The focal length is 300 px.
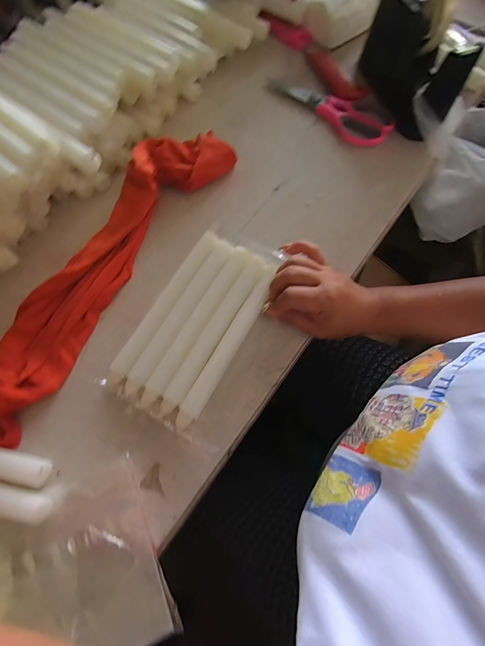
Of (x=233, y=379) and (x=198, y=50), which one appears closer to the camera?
(x=233, y=379)

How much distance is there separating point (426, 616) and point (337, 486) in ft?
0.32

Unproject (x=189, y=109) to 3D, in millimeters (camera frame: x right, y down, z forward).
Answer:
(-82, -329, 468)

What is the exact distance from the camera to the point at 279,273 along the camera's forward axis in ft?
1.03

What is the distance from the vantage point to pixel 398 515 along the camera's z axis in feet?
0.67

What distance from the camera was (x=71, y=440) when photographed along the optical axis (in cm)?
31.4

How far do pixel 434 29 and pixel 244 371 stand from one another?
47.2 cm

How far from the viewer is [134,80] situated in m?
0.39

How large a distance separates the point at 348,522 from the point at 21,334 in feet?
1.23

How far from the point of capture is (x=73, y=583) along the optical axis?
0.28m

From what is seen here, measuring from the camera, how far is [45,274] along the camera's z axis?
387 mm

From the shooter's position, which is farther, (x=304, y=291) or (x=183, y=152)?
(x=183, y=152)

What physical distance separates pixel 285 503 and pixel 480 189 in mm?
538

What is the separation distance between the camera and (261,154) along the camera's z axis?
1.428 feet

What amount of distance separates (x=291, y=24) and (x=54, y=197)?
0.47 meters

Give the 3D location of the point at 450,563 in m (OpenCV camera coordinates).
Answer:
(0.113, 0.130, 0.164)

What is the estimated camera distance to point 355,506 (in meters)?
0.22

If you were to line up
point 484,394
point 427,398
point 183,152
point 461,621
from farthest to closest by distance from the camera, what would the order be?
point 183,152, point 427,398, point 484,394, point 461,621

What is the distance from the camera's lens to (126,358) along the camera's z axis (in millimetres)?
326

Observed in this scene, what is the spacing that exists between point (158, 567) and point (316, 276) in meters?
0.31

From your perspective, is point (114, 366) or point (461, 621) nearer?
point (461, 621)

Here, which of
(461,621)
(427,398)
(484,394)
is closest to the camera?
(461,621)

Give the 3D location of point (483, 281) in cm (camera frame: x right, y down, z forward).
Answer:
(26.7, -4.6, 33.7)
